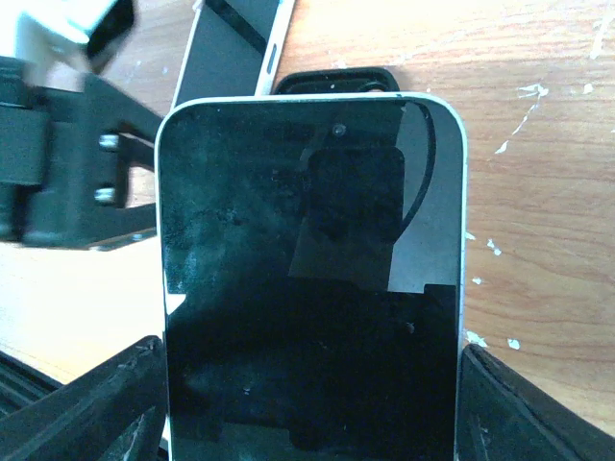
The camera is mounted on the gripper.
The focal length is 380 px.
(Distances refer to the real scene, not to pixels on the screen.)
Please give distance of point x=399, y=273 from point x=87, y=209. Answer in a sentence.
The vector from point x=399, y=273 to point x=87, y=209 has a length of 120 mm.

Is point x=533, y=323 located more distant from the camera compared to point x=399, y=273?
yes

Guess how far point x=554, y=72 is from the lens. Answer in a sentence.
From the viewpoint of this photo, point x=554, y=72 is 167 mm away.

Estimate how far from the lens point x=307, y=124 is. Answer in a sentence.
The depth of point x=307, y=124 is 83 mm.

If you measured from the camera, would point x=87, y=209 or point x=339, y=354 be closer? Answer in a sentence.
In the depth comparison of point x=87, y=209 and point x=339, y=354, the closer one is point x=339, y=354.

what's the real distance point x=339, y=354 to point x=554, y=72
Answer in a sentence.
From point x=339, y=354 to point x=554, y=72 it is 164 mm.

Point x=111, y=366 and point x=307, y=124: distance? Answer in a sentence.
Point x=111, y=366 and point x=307, y=124 sit about 64 mm from each other.

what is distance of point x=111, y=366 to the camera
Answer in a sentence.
In camera coordinates, point x=111, y=366 has a depth of 74 mm.

